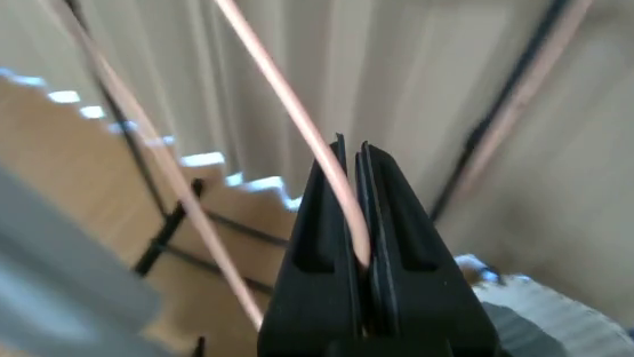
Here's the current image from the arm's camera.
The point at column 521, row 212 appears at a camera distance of 39 in.
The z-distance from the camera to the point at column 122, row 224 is 48 in.
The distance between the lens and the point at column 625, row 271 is 40 in.
